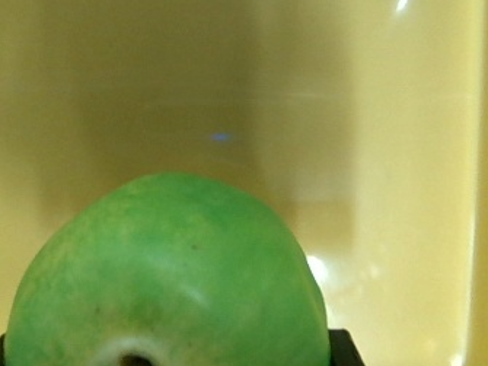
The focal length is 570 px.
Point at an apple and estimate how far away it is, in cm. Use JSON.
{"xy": [169, 340], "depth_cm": 11.6}
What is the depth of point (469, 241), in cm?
20.0
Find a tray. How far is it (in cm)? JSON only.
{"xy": [328, 5], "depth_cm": 20.0}
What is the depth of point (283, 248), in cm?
13.3
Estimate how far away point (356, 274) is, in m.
0.202
